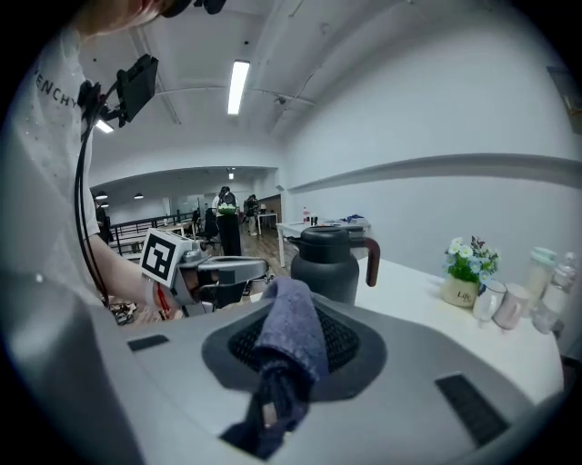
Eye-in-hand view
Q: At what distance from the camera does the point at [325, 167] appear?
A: 2.31 metres
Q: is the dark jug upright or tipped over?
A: Standing upright
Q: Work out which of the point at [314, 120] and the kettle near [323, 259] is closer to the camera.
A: the kettle near [323, 259]
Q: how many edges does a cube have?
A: 12 edges
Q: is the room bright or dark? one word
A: Bright
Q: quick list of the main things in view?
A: A dark jug with a brown handle, a bluish cloth, a flower pot, some cups and bottles, a white table and a person holding a device with a square marker.
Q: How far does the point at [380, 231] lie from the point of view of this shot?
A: 1.63 metres
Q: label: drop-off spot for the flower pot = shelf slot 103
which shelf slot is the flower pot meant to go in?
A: The flower pot should go in shelf slot 103.
